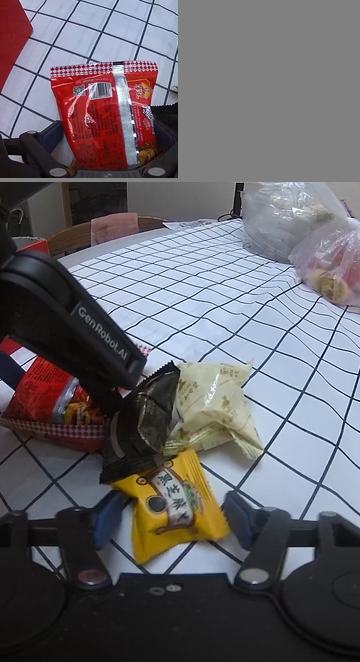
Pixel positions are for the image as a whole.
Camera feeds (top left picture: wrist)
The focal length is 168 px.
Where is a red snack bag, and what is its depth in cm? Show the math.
Location: (107, 113)
Edge pixels: (60, 116), (152, 115)
Size in the image = √((152 − 60)² + (116 − 115)²) = 92 px
Actual size ≈ 7.3 cm
Distance = focal length × actual size / size in the image = 168 × 7.3 / 92 = 13.3 cm
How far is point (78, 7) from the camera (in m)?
0.203
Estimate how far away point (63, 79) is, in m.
0.136
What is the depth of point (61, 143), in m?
0.154
